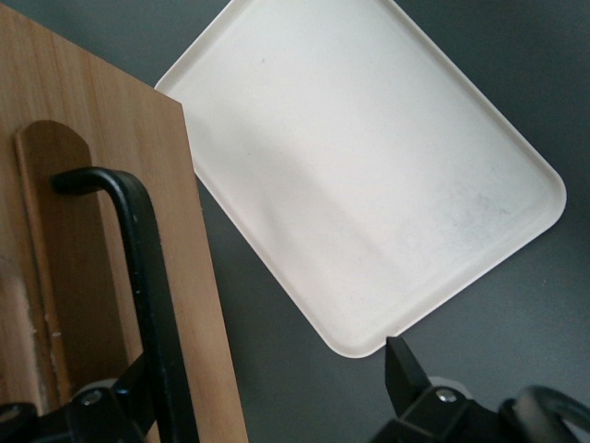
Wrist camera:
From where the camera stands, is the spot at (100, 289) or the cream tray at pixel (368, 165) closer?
the spot at (100, 289)
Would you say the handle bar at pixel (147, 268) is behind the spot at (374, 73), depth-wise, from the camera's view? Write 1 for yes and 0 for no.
0
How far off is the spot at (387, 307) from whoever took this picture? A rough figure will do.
36 cm
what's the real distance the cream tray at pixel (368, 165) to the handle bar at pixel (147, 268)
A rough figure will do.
28 cm
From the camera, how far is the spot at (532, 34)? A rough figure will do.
32 cm
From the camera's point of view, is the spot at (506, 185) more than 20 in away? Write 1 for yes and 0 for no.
0
